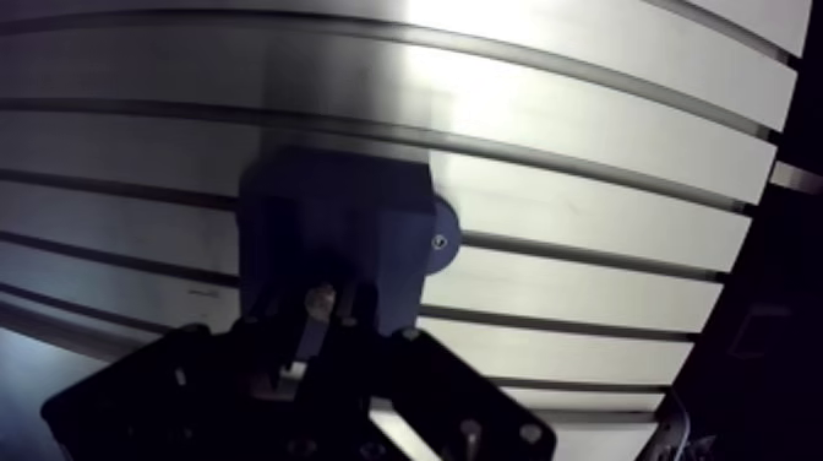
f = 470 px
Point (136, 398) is six inches above the table.
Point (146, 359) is six inches above the table.
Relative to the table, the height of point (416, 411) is five inches.
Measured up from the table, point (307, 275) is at three inches.
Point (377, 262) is three inches above the table.
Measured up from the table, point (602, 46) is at zero inches.
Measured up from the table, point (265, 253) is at three inches.
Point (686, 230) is zero inches above the table.
